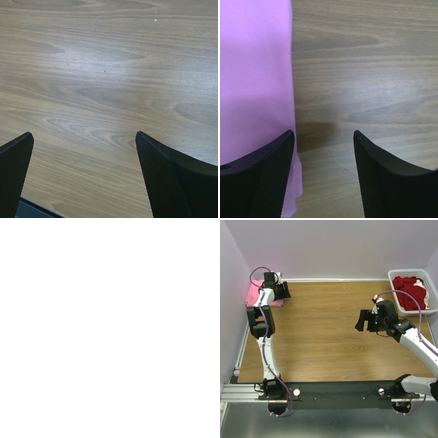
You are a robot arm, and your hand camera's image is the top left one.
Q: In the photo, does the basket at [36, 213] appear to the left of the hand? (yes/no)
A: yes
